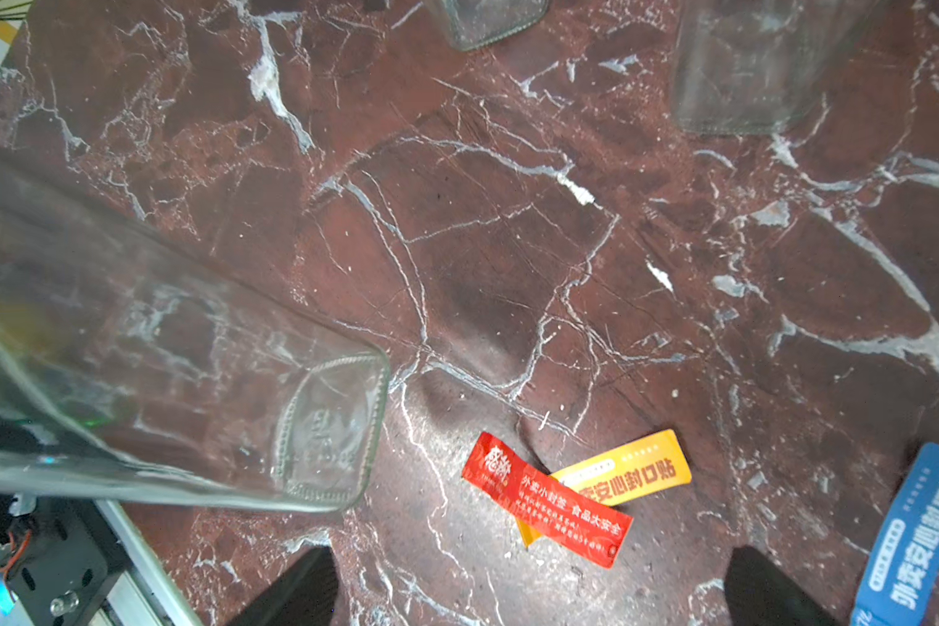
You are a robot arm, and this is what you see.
1. I'd like the real length of the yellow label at column 643, row 467, please.
0.049 m.
